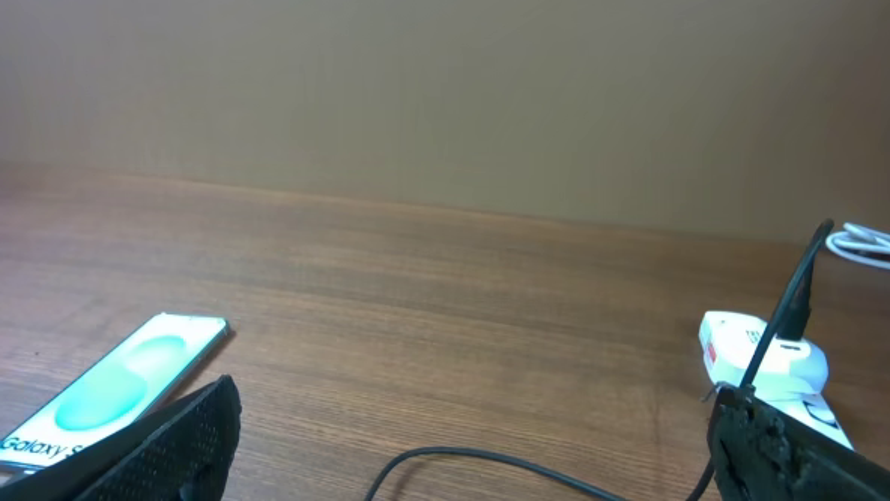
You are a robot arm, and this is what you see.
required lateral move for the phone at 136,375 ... left
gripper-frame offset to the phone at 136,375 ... 24.3 cm to the left / 16.6 cm down / 19.5 cm forward
